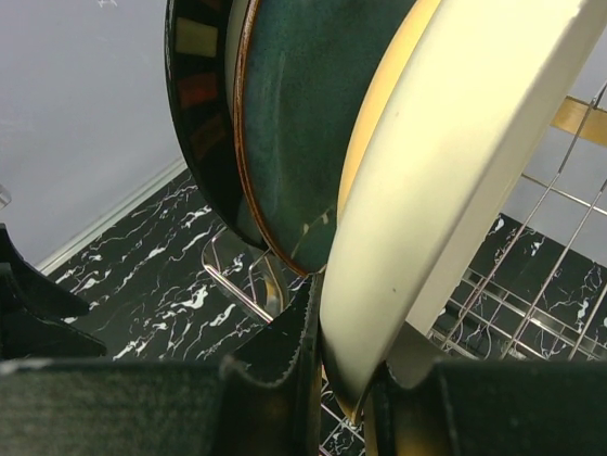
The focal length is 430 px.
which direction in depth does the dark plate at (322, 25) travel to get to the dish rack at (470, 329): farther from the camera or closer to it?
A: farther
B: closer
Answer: A
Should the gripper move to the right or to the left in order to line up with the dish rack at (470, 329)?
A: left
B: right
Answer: B
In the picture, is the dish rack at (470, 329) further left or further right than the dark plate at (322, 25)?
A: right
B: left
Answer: A
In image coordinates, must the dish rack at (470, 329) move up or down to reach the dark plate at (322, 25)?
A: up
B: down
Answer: A
